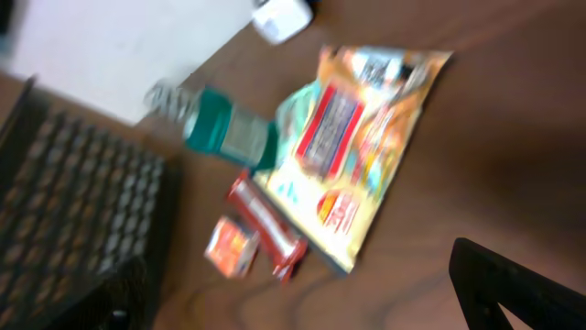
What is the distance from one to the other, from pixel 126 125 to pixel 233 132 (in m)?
0.82

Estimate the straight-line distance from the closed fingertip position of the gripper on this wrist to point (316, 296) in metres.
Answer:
0.21

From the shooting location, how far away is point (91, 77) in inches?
32.76

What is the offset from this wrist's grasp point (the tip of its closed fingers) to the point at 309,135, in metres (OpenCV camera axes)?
(0.018, -0.060, 0.170)

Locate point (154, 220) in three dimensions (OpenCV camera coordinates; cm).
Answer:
(-24.3, 10.1, 52.9)

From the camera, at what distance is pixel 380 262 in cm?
25.4

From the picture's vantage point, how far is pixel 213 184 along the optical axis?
490 mm

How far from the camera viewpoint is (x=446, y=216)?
0.23 m

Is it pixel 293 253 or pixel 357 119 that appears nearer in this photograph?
pixel 357 119

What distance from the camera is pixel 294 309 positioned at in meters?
0.30

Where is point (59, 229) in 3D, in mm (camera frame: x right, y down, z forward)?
(-325, 93, 414)

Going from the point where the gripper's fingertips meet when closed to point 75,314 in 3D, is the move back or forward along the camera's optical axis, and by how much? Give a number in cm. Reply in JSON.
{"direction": "back", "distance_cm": 3.1}

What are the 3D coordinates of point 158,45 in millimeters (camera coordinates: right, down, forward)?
(-317, -285, 712)

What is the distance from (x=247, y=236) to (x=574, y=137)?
31.1 centimetres

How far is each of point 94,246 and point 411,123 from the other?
0.47 metres

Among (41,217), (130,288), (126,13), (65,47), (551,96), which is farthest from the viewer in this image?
(65,47)

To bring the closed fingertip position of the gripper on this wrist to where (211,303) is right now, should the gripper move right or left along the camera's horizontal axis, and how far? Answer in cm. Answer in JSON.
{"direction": "left", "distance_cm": 10.4}

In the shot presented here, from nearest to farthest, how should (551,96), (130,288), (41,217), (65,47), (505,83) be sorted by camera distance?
(130,288), (551,96), (505,83), (41,217), (65,47)

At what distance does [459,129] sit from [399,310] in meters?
0.15

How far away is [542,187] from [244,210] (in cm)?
30.1

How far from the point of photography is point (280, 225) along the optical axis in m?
0.34

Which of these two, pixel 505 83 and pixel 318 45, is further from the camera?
pixel 318 45

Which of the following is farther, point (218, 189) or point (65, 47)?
point (65, 47)

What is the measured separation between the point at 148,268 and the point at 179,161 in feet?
0.72

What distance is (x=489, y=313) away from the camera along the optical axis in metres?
0.08

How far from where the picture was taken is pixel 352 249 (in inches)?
10.21

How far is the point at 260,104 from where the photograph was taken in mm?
480
